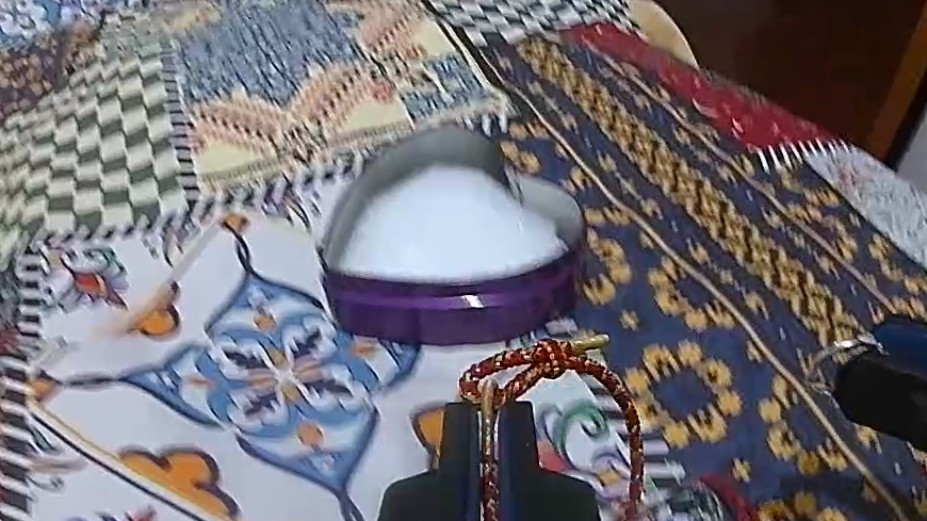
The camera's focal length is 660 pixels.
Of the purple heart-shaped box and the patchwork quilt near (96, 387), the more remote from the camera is the purple heart-shaped box.
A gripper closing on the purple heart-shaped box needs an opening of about 9.6 centimetres.
